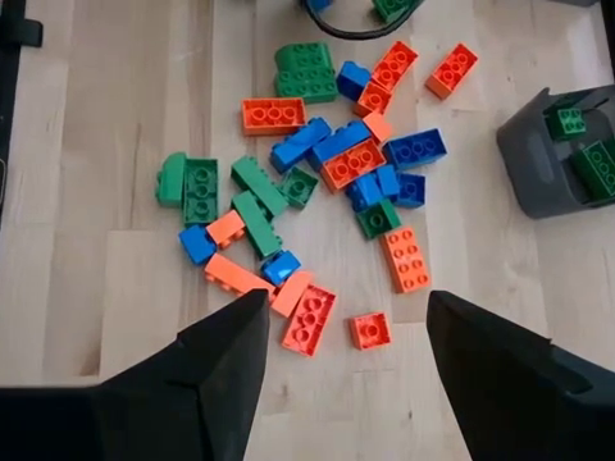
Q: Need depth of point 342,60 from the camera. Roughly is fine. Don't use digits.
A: Forty-eight centimetres
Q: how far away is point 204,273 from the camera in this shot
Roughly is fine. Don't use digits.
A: Forty centimetres
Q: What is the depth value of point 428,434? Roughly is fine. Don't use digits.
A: Forty-two centimetres
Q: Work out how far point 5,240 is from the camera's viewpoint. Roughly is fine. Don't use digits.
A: Thirty-seven centimetres
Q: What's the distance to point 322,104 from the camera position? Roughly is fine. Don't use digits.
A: Forty-six centimetres
